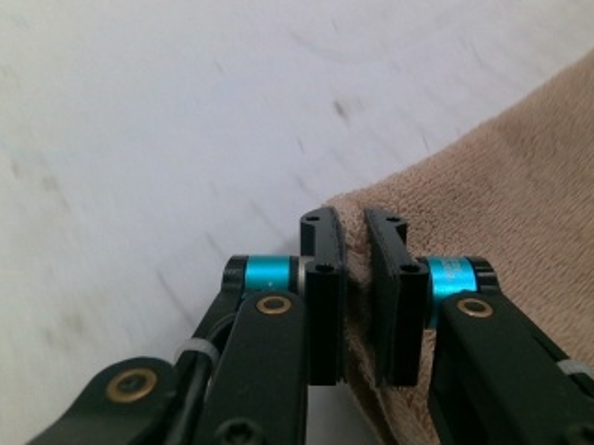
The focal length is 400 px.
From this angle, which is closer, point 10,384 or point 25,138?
point 10,384

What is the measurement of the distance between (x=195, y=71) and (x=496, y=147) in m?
0.133

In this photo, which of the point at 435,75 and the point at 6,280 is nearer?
the point at 6,280

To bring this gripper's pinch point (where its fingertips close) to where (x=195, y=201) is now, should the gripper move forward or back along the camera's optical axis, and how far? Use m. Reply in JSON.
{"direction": "forward", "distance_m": 0.030}

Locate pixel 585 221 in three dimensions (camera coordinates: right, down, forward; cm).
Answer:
(11.3, 0.0, 15.3)

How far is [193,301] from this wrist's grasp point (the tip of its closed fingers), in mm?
49

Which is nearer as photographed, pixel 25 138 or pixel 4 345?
pixel 4 345

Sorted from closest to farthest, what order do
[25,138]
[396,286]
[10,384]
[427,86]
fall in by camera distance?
[396,286] → [10,384] → [25,138] → [427,86]

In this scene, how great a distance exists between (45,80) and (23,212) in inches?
2.56

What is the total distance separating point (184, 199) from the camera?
0.470 feet

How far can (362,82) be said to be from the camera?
7.14 inches

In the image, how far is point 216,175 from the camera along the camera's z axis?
0.149 metres

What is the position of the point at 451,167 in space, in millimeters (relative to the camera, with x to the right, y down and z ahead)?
(62, -22, 158)

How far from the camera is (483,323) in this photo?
0.065m

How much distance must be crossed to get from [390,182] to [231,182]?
0.058 meters

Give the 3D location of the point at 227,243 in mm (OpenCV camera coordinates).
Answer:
(-23, 7, 135)

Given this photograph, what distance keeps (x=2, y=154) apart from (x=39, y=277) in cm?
5.5

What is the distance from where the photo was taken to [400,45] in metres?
0.198

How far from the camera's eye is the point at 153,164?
0.493 ft

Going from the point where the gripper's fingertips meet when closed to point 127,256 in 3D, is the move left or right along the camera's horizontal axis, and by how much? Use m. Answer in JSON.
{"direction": "left", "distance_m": 0.068}

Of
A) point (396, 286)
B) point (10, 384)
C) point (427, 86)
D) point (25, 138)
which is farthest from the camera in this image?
point (427, 86)

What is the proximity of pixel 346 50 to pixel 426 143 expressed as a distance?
6.5cm

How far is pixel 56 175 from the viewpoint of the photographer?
14.5 cm

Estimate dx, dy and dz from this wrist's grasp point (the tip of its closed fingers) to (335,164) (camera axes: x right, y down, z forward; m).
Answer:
(0.001, -0.030, 0.043)

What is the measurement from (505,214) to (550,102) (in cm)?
7.2

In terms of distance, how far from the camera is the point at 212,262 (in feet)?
0.431

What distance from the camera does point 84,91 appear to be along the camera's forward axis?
0.547 ft
